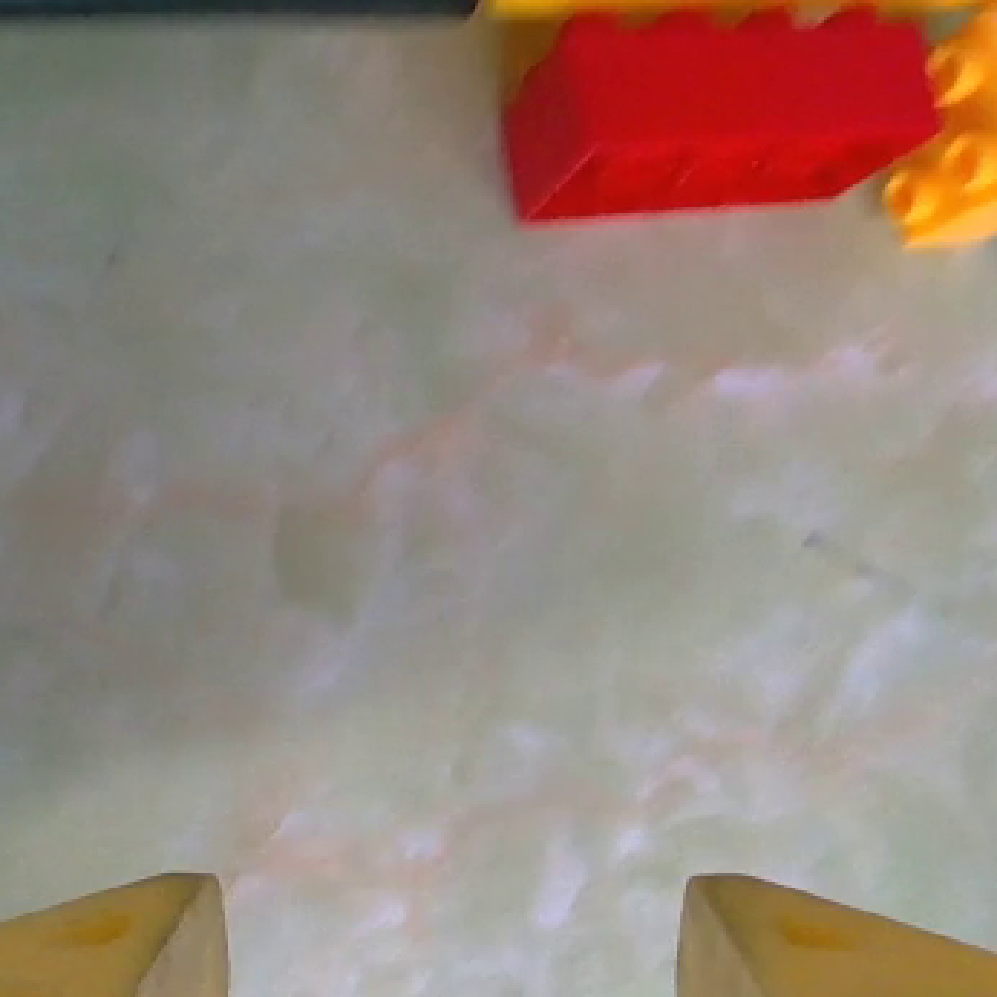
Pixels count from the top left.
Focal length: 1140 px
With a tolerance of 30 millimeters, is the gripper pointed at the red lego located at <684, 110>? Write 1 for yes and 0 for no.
0
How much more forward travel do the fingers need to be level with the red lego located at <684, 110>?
0.109 meters forward.
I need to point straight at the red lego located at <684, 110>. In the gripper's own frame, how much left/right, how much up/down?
0.034 meters right, 0.042 meters up.
